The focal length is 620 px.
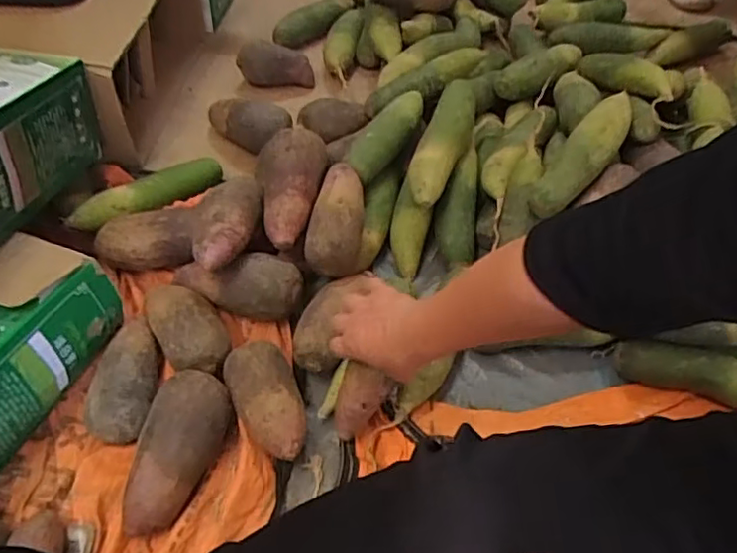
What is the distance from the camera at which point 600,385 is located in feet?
2.493

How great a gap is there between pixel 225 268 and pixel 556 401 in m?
0.427

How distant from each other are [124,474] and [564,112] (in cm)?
74.9

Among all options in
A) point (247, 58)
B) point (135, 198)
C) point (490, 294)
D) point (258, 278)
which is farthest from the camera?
point (247, 58)

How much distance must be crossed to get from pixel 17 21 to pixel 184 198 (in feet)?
1.124

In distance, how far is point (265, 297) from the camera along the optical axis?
2.427 feet

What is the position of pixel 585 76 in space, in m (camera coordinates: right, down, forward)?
(0.338, -0.310, 0.963)

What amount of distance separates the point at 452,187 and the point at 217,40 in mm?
634

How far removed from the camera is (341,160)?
84.0cm

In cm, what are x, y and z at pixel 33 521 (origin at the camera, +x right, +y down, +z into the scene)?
(-32.2, 23.5, 59.5)

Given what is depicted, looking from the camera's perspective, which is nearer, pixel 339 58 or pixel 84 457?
pixel 84 457

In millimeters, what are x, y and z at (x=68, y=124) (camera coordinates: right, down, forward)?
(-376, -191, 777)

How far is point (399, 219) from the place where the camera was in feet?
2.769

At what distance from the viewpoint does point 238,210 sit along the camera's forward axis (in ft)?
2.418

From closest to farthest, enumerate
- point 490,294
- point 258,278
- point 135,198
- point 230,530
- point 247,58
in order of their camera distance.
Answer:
1. point 490,294
2. point 230,530
3. point 258,278
4. point 135,198
5. point 247,58

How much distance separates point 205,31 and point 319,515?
3.446 feet

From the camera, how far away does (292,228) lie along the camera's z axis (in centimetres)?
75.9

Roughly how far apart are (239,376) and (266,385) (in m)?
0.034

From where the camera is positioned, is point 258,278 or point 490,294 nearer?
point 490,294

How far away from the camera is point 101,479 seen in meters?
0.649

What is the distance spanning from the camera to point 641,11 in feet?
4.362

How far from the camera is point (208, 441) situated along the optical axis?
2.088 feet
